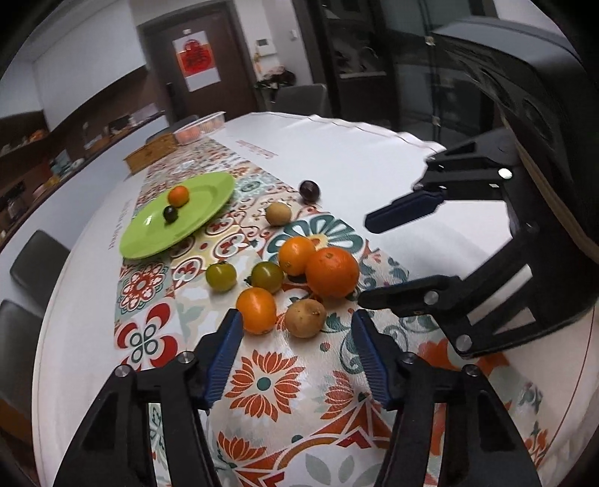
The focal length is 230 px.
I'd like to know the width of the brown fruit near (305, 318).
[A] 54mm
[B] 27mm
[B] 27mm
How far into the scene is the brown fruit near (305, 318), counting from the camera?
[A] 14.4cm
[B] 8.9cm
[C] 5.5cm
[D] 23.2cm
[A] 14.4cm
